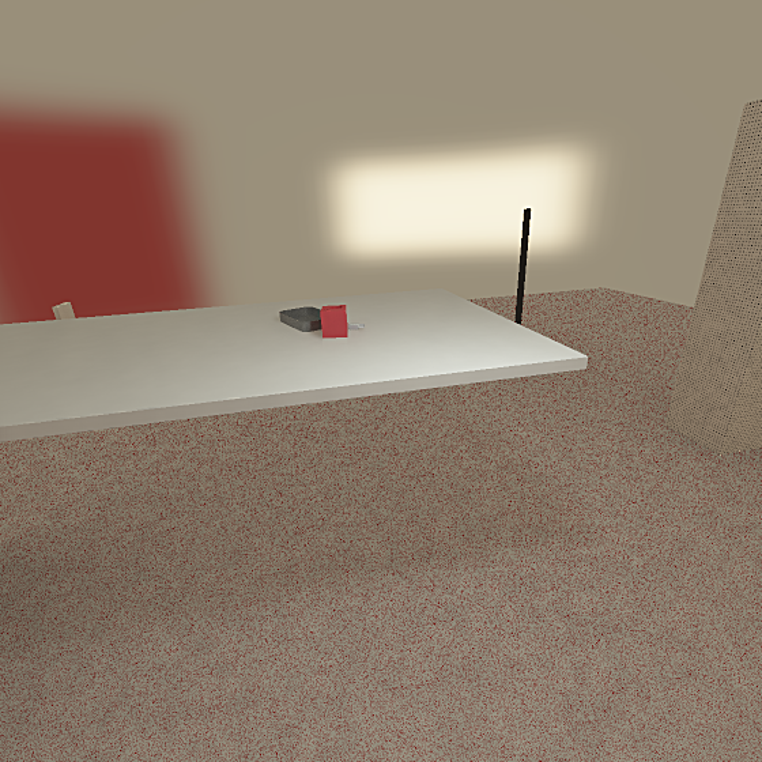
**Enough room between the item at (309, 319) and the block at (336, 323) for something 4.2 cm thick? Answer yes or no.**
No.

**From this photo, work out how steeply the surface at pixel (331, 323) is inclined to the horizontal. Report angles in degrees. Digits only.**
90

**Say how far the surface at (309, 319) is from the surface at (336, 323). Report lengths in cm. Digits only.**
23.9

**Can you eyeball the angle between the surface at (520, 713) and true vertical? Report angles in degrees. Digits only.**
90

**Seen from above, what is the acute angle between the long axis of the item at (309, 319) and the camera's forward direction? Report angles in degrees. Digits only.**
33

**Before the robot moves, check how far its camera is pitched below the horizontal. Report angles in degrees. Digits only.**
22

